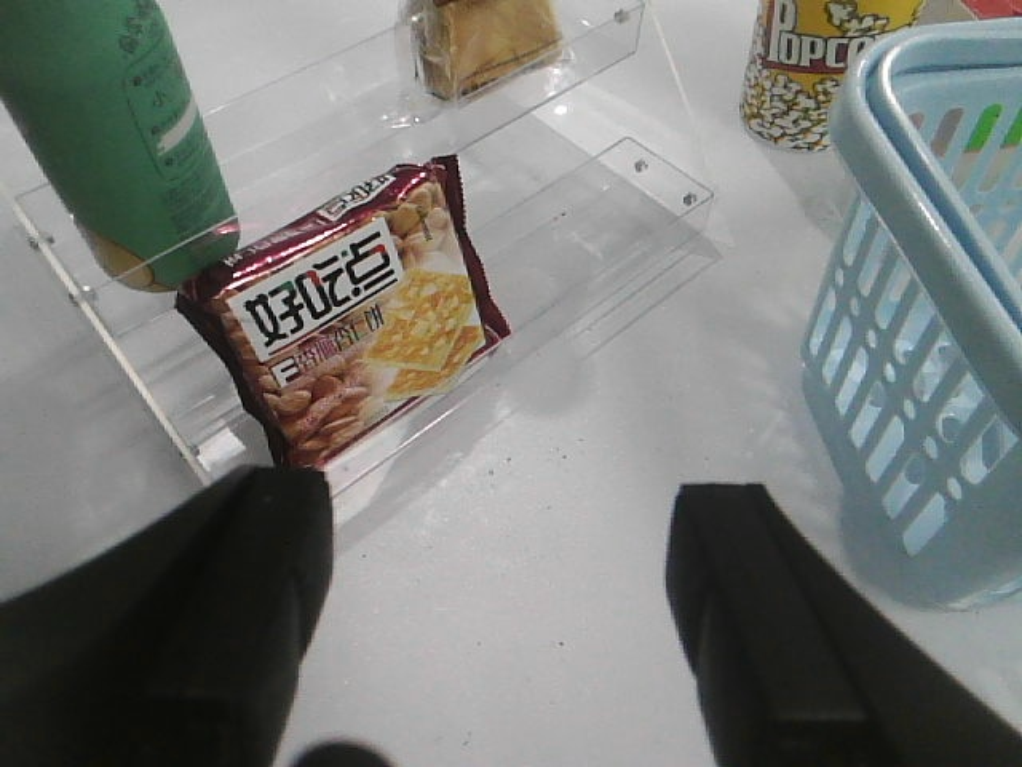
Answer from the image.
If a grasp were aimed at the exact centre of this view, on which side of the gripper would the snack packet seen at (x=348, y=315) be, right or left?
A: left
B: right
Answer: A
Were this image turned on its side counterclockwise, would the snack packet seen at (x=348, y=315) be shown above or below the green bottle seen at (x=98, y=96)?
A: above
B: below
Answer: A
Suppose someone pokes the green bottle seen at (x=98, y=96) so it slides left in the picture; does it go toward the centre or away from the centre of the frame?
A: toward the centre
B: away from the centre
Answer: B
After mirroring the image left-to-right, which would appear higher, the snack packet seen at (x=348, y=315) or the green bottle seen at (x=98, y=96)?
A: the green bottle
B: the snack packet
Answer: A
